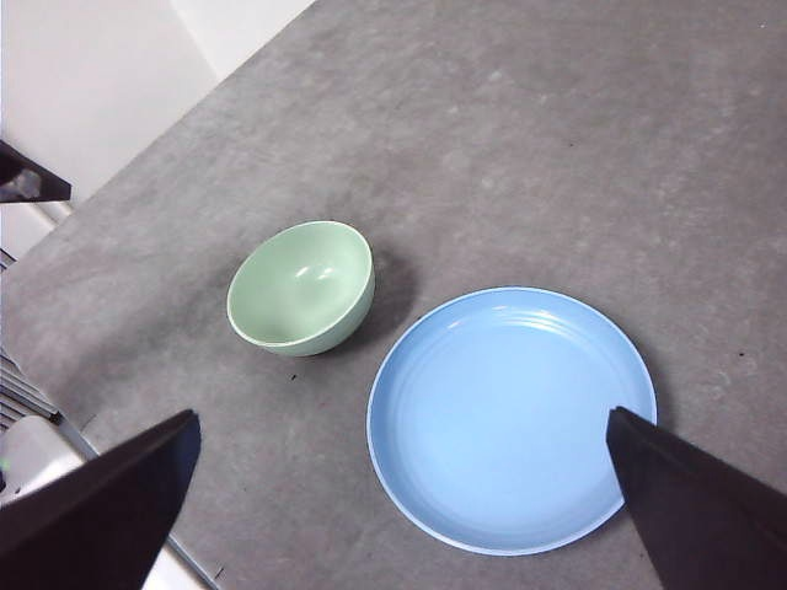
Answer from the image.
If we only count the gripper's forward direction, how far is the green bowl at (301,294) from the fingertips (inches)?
16.0 inches along the approach axis.
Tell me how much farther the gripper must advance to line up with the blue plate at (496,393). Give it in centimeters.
Something like 25.8 centimeters.
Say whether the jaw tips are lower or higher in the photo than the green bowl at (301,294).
The jaw tips are lower in the photo.
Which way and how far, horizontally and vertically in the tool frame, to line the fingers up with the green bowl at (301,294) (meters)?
To center the green bowl at (301,294) on the tool axis, the gripper moves 0.100 meters to the left and 0.127 meters down.
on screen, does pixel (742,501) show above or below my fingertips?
Pixel (742,501) appears below the fingertips in the photo.
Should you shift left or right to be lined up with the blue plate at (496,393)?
Right!
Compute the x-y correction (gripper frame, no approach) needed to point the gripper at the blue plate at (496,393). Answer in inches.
Go 2.7 inches to the right and 5.9 inches down.
